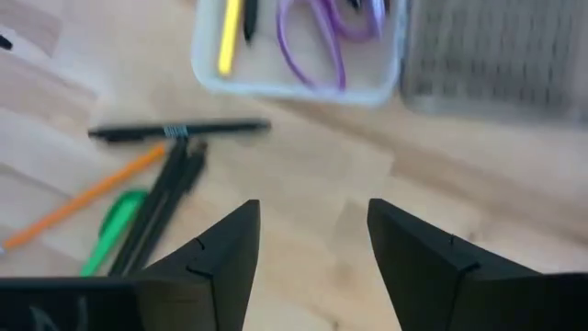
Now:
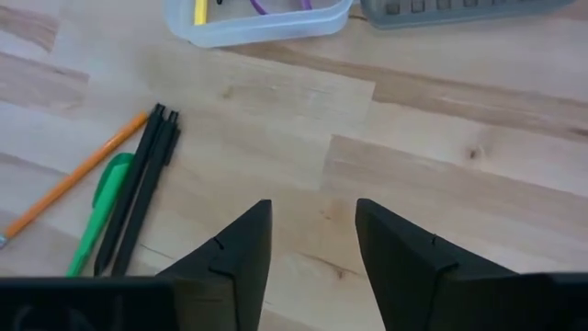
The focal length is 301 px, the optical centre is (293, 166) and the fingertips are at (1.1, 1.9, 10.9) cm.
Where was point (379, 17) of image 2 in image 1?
[412, 97]
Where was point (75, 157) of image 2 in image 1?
[80, 182]
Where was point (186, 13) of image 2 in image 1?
[211, 56]
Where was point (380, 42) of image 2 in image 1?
[410, 118]
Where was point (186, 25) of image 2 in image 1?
[211, 73]
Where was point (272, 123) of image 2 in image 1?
[291, 177]
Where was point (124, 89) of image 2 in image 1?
[135, 111]
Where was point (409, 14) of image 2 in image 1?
[440, 97]
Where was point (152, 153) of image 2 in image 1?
[176, 183]
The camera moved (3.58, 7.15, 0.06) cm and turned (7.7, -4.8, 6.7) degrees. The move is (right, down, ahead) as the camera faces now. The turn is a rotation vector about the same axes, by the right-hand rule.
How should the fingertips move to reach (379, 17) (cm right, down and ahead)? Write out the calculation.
Same point in image 1: (412, 97)
Lens distortion: small
Corrected for the turn = (412, 97) rotated by (-7.7, 4.8, -6.7) degrees = (432, 122)
Parallax in y = 122 − 17 = 105 px
Pixels from centre = 122 − 166 = -44 px
Depth = (focal length × move down − pixels from centre × move ahead) / parallax = (301 × 7.15 − (-44) × 0.06) / 105 = (2152.15 − (-2.64)) / 105 = 2154.79 / 105 = 20.5 cm
Right of the camera ≈ 6.0 cm
Down from the camera ≈ -10.2 cm
Offset = (right, down, depth) − fingertips = (6.0, -10.2, 20.5) − (1.1, 1.9, 10.9) = (4.9, -12.1, 9.6) cm
If I closed now, would that point be between the fingertips? no
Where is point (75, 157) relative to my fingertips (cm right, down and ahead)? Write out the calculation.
Same point in image 1: (80, 182)
Lens distortion: small
Corrected for the turn = (80, 182) rotated by (-7.7, 4.8, -6.7) degrees = (117, 244)
Parallax in y = 244 − 157 = 87 px
Pixels from centre = 244 − 166 = 78 px
Depth = (focal length × move down − pixels from centre × move ahead) / parallax = (301 × 7.15 − 78 × 0.06) / 87 = (2152.15 − 4.68) / 87 = 2147.47 / 87 = 24.7 cm
Right of the camera ≈ -18.1 cm
Down from the camera ≈ -0.7 cm
Offset = (right, down, depth) − fingertips = (-18.1, -0.7, 24.7) − (1.1, 1.9, 10.9) = (-19.2, -2.6, 13.8) cm
If I closed now, would that point be between the fingertips? no
